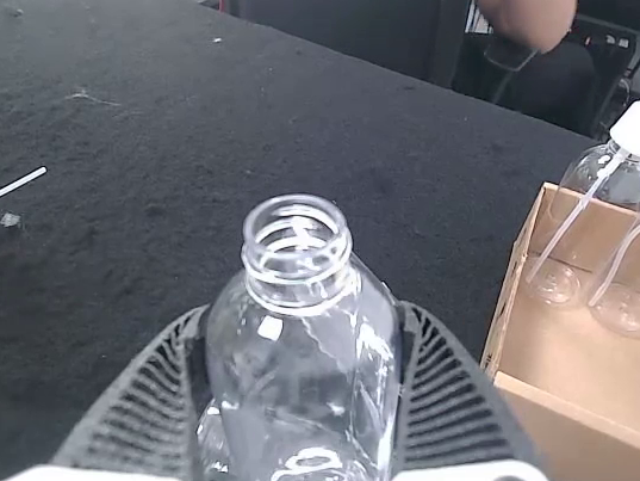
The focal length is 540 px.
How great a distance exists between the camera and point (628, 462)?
253mm

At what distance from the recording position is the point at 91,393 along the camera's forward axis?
1.018 ft

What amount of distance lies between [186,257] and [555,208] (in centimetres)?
25.1

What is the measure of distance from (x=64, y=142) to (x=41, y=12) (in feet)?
0.836

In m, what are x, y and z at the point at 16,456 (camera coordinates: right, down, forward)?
(-0.158, 0.112, 0.286)

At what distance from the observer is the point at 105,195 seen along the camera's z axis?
417 millimetres

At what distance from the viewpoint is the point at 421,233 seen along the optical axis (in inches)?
16.37

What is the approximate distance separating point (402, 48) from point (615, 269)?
0.555 meters

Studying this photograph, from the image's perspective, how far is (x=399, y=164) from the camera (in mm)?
472

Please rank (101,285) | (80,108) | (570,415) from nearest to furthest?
(570,415), (101,285), (80,108)

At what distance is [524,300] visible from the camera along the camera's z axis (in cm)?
37.0

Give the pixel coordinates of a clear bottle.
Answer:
(298, 338)

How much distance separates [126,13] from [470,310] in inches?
20.32

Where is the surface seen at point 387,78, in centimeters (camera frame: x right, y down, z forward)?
(7.2, -17.2, 56.9)

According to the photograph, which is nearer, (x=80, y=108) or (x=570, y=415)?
(x=570, y=415)

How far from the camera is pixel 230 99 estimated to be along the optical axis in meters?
0.520

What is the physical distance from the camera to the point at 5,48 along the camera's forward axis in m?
0.556

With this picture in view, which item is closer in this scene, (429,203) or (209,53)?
(429,203)
